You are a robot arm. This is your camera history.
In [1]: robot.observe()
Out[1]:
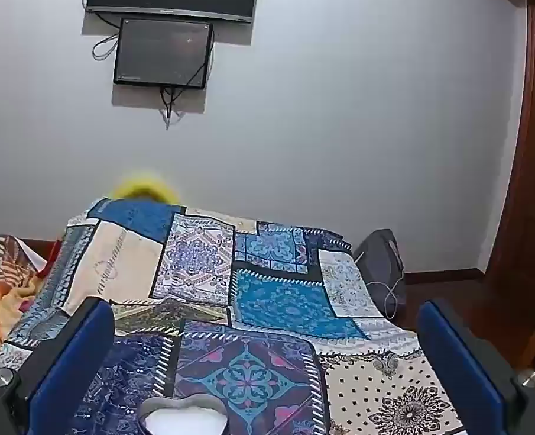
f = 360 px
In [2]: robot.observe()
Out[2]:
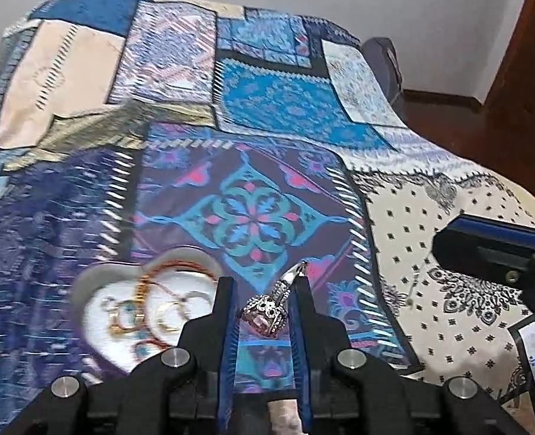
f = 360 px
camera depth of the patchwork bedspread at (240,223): 28 cm
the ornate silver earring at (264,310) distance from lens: 13 cm
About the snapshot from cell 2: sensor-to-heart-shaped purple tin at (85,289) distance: 20 cm
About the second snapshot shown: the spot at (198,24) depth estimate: 63 cm
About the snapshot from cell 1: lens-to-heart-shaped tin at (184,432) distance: 32 cm
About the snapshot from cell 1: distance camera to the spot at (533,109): 167 cm
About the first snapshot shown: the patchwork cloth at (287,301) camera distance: 79 cm
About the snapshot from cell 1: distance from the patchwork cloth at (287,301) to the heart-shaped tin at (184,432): 49 cm
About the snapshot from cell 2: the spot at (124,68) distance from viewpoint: 54 cm
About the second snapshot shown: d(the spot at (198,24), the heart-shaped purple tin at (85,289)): 60 cm
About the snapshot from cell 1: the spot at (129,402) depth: 37 cm
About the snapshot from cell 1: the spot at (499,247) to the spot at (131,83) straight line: 226 cm
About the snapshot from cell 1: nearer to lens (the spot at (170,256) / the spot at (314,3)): the spot at (170,256)
